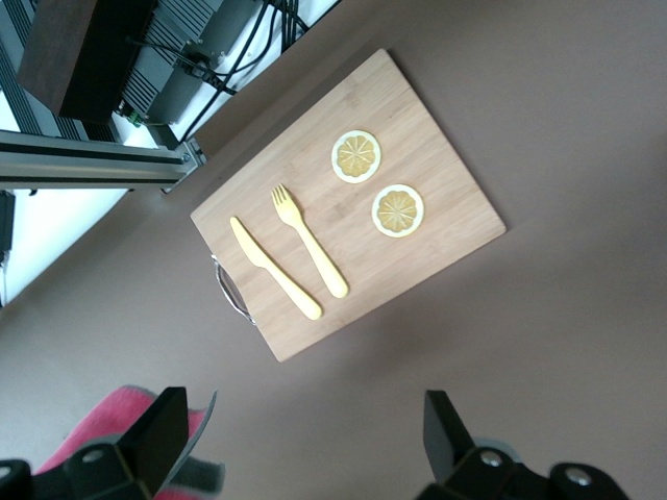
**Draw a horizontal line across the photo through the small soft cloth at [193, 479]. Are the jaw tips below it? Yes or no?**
No

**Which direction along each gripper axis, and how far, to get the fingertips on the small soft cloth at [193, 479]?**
Left 5.8 centimetres, down 5.3 centimetres, forward 2.4 centimetres

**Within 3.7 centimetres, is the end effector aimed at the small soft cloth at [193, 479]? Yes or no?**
No

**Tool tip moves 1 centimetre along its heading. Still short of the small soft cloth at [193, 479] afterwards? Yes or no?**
Yes

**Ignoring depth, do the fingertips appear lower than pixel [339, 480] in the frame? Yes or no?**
No

